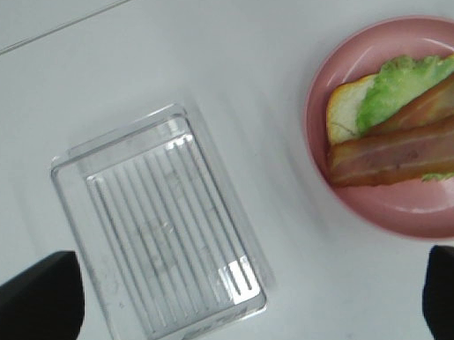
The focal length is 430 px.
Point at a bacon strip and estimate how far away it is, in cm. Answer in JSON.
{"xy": [445, 146], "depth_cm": 37.7}
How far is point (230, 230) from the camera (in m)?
0.415
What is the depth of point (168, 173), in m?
0.428
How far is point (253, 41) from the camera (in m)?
0.439
